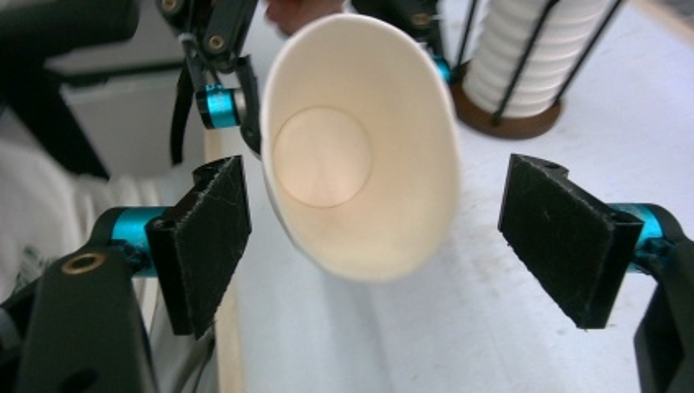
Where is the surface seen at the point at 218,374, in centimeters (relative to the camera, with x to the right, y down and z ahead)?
(-7.5, 10.5, 20.7)

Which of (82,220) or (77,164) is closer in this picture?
(82,220)

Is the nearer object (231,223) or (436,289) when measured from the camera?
(231,223)

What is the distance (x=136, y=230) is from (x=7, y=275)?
24.4cm

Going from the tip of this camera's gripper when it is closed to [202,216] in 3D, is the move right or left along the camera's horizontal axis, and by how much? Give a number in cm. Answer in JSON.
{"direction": "left", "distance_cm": 4.2}

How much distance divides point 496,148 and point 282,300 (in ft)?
0.70

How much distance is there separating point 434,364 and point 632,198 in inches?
8.02

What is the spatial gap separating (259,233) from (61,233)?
6.82 inches

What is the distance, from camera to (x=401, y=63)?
131 millimetres

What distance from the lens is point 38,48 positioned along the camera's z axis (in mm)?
360

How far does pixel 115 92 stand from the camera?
4.175 ft

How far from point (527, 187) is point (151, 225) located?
0.09 m

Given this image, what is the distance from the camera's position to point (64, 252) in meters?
0.28

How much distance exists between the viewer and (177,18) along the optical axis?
143mm

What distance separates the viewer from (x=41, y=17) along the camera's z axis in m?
0.36

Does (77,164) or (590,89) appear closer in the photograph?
(590,89)

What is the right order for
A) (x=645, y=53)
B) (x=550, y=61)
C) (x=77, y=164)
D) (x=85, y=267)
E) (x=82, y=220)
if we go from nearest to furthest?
(x=85, y=267) → (x=550, y=61) → (x=82, y=220) → (x=645, y=53) → (x=77, y=164)

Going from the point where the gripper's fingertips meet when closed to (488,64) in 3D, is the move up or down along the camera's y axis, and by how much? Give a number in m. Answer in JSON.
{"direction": "up", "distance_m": 0.112}

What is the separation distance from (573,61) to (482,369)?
24.0 cm

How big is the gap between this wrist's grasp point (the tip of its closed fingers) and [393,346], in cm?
13.2

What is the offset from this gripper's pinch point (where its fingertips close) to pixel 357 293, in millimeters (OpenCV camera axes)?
(-2, 57, 119)

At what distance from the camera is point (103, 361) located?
47mm

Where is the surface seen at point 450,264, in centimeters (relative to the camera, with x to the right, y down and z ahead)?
(7.1, 4.7, 24.2)

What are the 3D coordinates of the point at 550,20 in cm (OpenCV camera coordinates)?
(13.6, -11.7, 23.6)

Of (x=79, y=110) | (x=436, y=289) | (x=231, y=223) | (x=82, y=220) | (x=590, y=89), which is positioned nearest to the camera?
(x=231, y=223)

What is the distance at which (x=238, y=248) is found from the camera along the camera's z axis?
0.10 metres

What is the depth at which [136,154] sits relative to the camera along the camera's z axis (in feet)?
3.57
